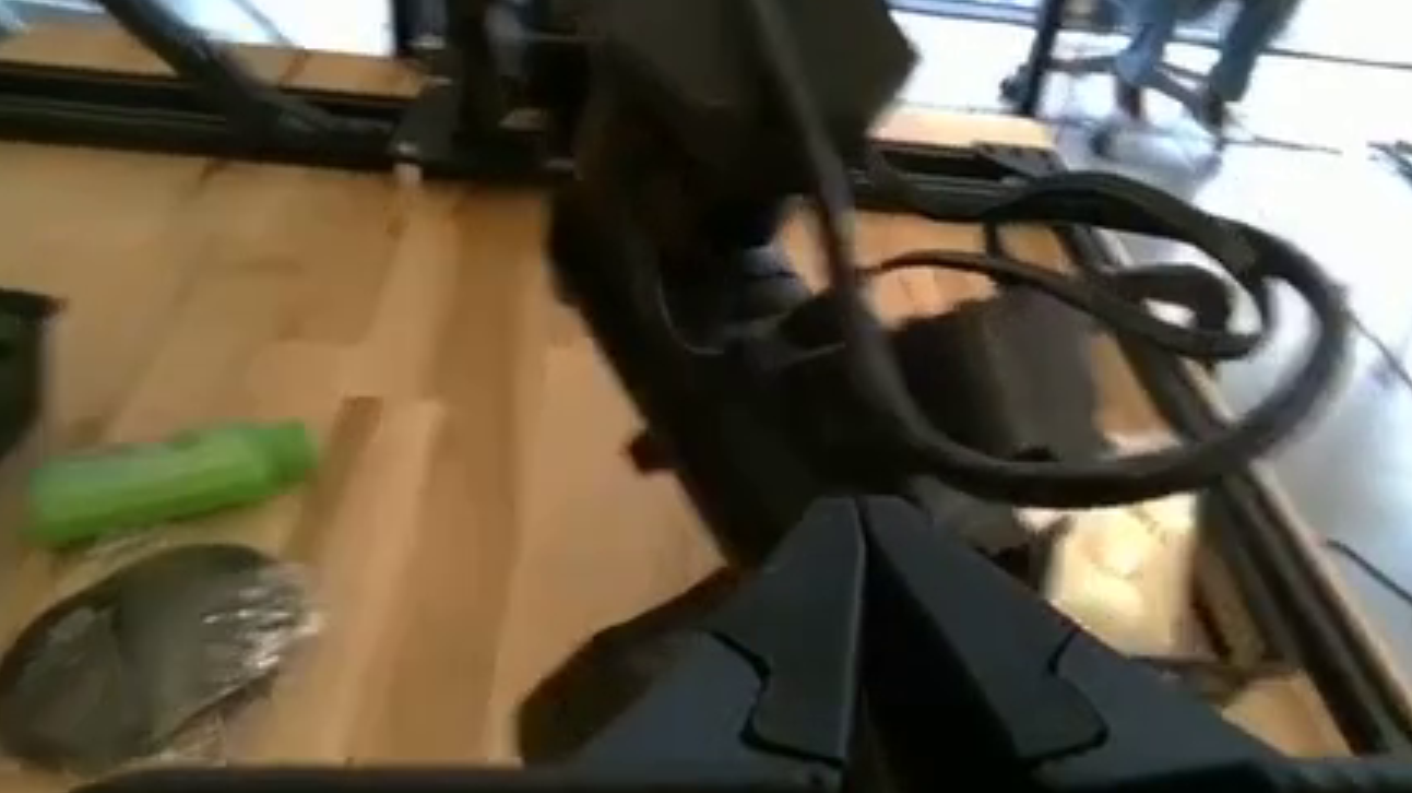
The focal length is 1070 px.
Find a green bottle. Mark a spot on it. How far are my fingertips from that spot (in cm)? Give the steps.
Where the fingertips would meet: pixel (875, 533), depth ≈ 10.9 cm
Green bottle: pixel (129, 486), depth ≈ 39.5 cm
Forward = object depth − fingertip depth = 39.5 − 10.9 = 28.6 cm
Right of the fingertips ≈ -25.0 cm
Down from the fingertips ≈ 3.2 cm
Total distance = √(forward² + right² + down²) = √(28.6² + (-25.0)² + 3.2²) = 38.1 cm
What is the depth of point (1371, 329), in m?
2.424
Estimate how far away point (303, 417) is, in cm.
47.2
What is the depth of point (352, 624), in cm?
38.6
